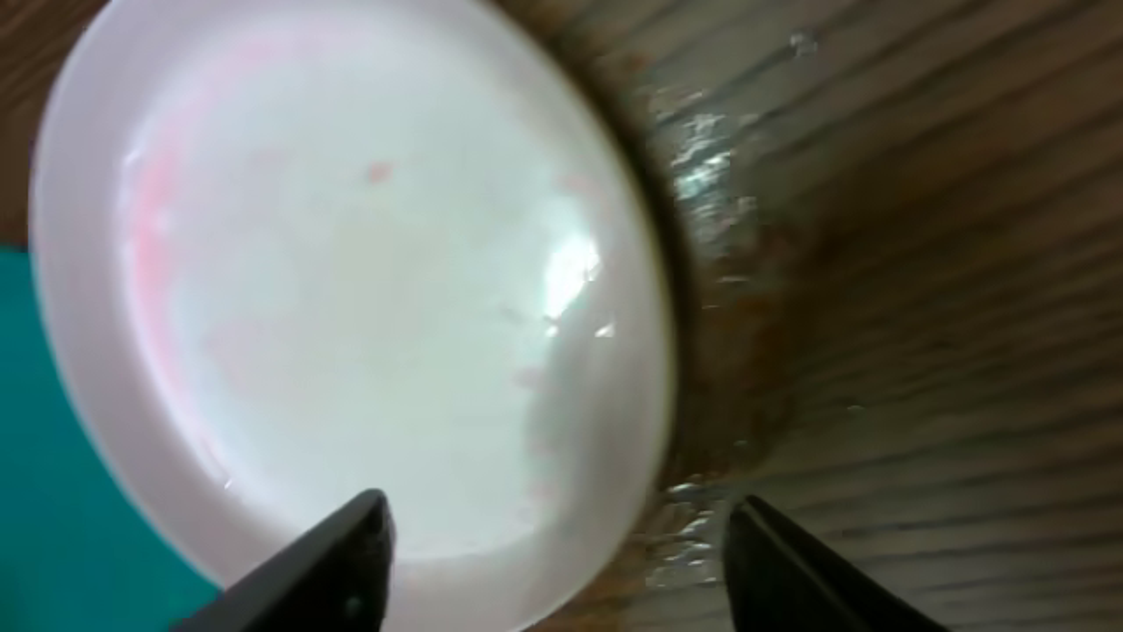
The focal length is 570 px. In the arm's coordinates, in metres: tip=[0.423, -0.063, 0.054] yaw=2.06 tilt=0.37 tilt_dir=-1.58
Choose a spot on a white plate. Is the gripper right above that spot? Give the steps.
White plate: pixel (353, 288)
Going straight down, the gripper lands at: (621, 410)
Offset right in the picture ≈ -0.079 m
Offset up in the picture ≈ 0.025 m
Picture right, in the arm's axes = (cos(yaw), sin(yaw)) = (cos(2.06), sin(2.06)) = (-0.470, 0.883)
Picture up, in the arm's axes = (-sin(yaw), cos(yaw)) = (-0.883, -0.470)
Move = offset right × picture right + offset up × picture up = -0.079 × (-0.470, 0.883) + 0.025 × (-0.883, -0.470) = (0.015, -0.082) m
Target = tip + move = (0.423, -0.063) + (0.015, -0.082) = (0.438, -0.145) m
Distance to move = √(0.015² + (-0.082)²) = 0.083 m
Lined up (within 0.02 m)? 0.083 ≥ 0.02, so no
